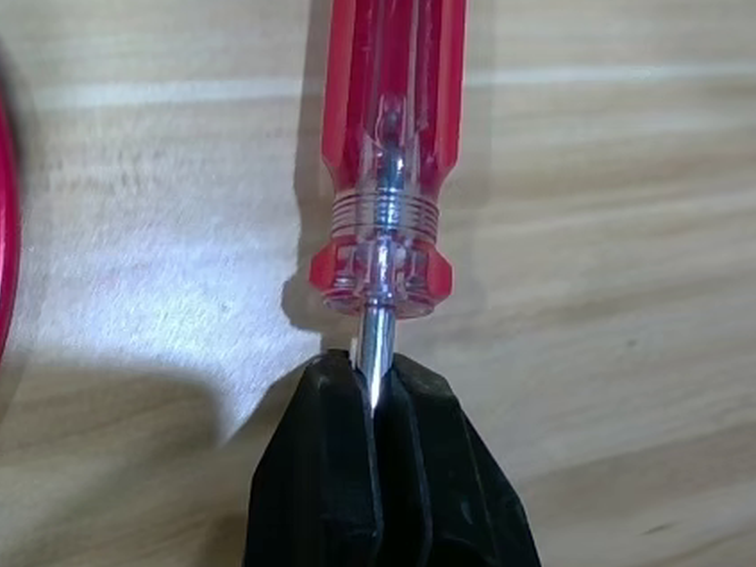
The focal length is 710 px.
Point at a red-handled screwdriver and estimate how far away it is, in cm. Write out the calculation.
Location: (392, 77)
Edges: (322, 150), (456, 158)
Size in the image = √((456 − 322)² + (158 − 150)²) = 134 px
Real size ≈ 2.2 cm
Depth = focal length × real size ÷ size in the image = 710 × 2.2 ÷ 134 = 11.7 cm
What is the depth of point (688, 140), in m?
0.147
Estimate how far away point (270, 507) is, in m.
0.086
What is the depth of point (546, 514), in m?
0.131
